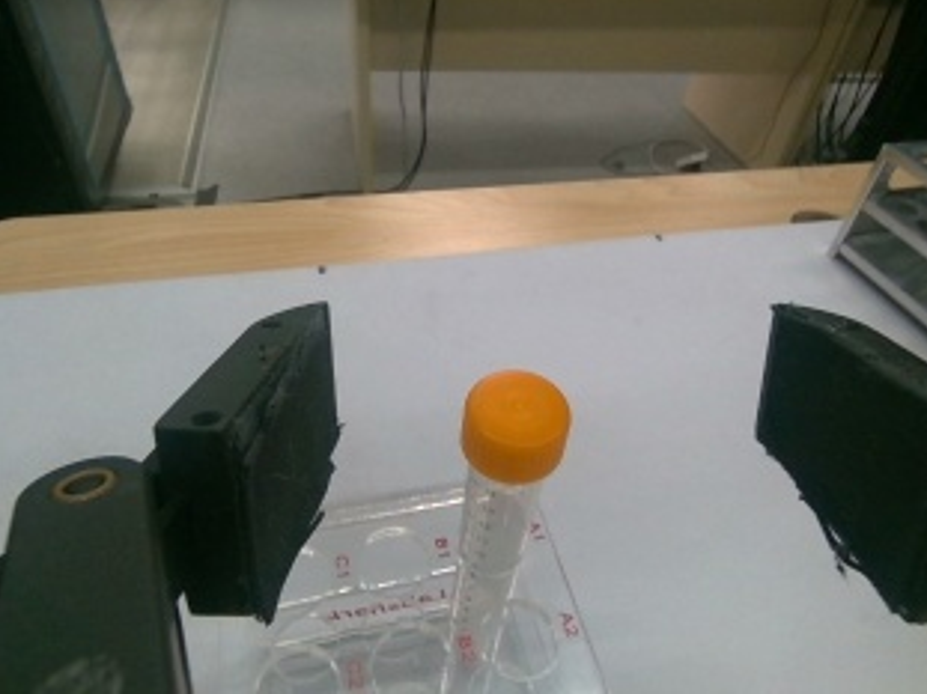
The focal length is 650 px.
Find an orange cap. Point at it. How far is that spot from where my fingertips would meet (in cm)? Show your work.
Where the fingertips would meet: at (540, 348), depth: about 11.2 cm
Orange cap: at (514, 427), depth: about 12.1 cm
Ahead = object depth - fingertip depth = 12.1 - 11.2 = 0.9 cm
Right of the fingertips: about -0.4 cm
Down from the fingertips: about 1.5 cm
Straight-line distance = sqrt(ahead^2 + right^2 + down^2) = sqrt(0.9^2 + (-0.4)^2 + 1.5^2) = 1.8 cm
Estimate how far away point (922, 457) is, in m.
0.07
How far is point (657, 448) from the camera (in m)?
0.27
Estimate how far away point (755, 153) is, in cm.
181.0
